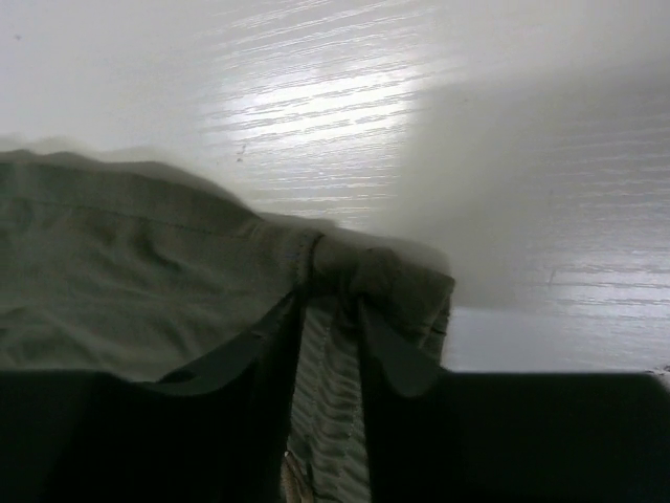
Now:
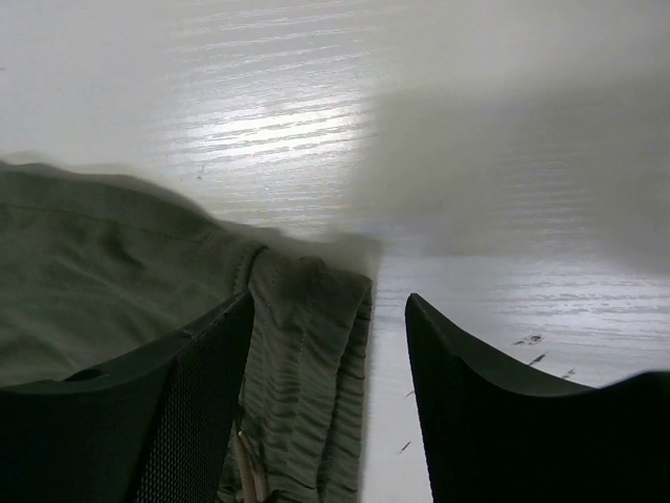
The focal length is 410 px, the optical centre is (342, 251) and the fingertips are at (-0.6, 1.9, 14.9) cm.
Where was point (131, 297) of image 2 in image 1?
[171, 302]
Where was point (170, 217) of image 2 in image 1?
[208, 210]
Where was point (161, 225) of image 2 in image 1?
[199, 220]
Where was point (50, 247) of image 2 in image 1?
[75, 249]
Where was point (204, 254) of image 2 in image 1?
[253, 251]
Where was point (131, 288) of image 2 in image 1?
[170, 293]
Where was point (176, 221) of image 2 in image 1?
[215, 214]
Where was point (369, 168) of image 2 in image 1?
[446, 147]
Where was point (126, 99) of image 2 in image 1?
[153, 68]
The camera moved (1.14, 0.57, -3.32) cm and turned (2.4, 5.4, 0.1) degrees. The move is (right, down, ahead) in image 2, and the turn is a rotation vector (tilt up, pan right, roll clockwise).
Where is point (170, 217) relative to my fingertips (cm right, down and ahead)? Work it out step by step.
Match in image 1: (208, 210)
Lens distortion: small
Without the rotation = (208, 210) rotated by (-2.4, -5.4, -0.1) degrees = (164, 226)
Disparity in y = 226 - 217 = 9 px, too small to triangulate
Estimated depth ~ 18.3 cm
Right of the camera = (x - centre x) * depth / focal length = (170 - 342) * 18.3 / 410 = -7.7 cm
Down from the camera = (y - centre y) * depth / focal length = (217 - 251) * 18.3 / 410 = -1.5 cm
Offset = (right, down, depth) - fingertips = (-7.7, -1.5, 18.3) - (-0.6, 1.9, 14.9) = (-7.1, -3.4, 3.4) cm
Is that point where the fingertips would close? no
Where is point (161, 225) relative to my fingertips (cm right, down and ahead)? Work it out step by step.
Match in image 1: (199, 220)
Lens distortion: small, but there's too little parallax to triangulate reliably
Estimated depth ~ 18.3 cm
Right of the camera = (x - centre x) * depth / focal length = (161 - 342) * 18.3 / 410 = -8.1 cm
Down from the camera = (y - centre y) * depth / focal length = (225 - 251) * 18.3 / 410 = -1.2 cm
Offset = (right, down, depth) - fingertips = (-8.1, -1.2, 18.3) - (-0.6, 1.9, 14.9) = (-7.5, -3.1, 3.4) cm
Is that point where the fingertips would close? no
